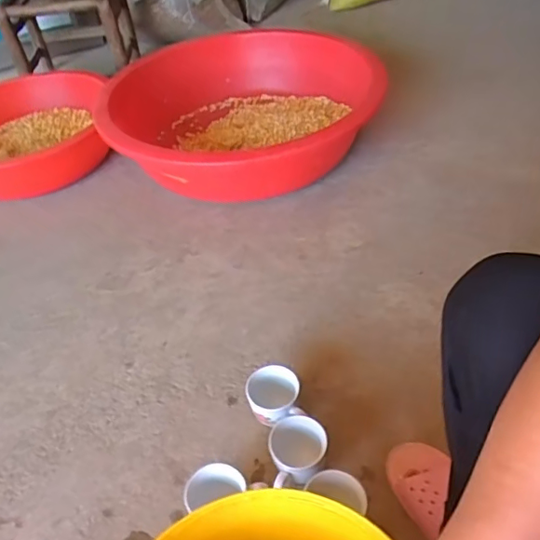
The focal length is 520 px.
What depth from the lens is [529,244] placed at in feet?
3.461

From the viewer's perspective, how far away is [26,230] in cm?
115.7

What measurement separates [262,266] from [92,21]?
1.188 meters

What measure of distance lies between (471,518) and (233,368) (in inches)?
23.64

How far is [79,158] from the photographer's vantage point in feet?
3.788

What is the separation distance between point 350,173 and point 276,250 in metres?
0.297

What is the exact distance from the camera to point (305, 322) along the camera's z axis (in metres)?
0.928

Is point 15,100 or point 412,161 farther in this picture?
point 15,100

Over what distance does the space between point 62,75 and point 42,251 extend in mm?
541

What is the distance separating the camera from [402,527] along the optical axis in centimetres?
68.6

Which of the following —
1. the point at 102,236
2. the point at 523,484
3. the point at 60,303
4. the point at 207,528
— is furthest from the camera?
the point at 102,236

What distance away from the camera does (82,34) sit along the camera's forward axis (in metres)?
1.707

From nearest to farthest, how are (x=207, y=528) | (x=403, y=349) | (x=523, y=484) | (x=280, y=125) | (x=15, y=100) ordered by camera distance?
(x=523, y=484) → (x=207, y=528) → (x=403, y=349) → (x=280, y=125) → (x=15, y=100)

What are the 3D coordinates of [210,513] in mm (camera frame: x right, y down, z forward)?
(-52, 216, 464)

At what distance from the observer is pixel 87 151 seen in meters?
1.150

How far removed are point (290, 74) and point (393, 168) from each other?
430 millimetres

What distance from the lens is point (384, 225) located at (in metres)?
1.107

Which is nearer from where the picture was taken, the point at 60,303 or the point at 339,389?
the point at 339,389

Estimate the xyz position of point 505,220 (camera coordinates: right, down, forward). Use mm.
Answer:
(506, -107, 1137)

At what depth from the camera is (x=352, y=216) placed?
1.126m

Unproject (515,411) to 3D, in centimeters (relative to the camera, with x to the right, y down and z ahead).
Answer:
(14.2, 8.2, 30.7)

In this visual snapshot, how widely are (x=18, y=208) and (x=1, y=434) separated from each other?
580 millimetres
